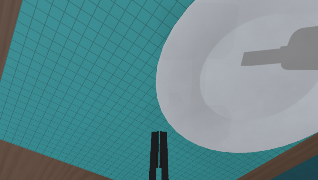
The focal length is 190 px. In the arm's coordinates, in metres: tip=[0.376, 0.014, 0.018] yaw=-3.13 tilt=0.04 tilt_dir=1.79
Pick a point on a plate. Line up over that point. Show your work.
Plate: at (241, 73)
Spot straight below the gripper: (159, 70)
Error right in the image ≈ 0.098 m
Error up in the image ≈ -0.011 m
Image right, in the arm's axes = (cos(yaw), sin(yaw)) = (cos(-3.13), sin(-3.13)) = (-1.000, -0.012)
Image up, in the arm's axes = (-sin(yaw), cos(yaw)) = (0.012, -1.000)
Move = error right * image right + error up * image up = 0.098 * (-1.000, -0.012) + (-0.011) * (0.012, -1.000) = (-0.098, 0.010) m
Goal = tip + move = (0.376, 0.014) + (-0.098, 0.010) = (0.278, 0.024) m
Length of the move = sqrt((-0.098)^2 + 0.010^2) = 0.099 m
Lined up before the move (within 0.02 m)? 0.099 >= 0.02, so no
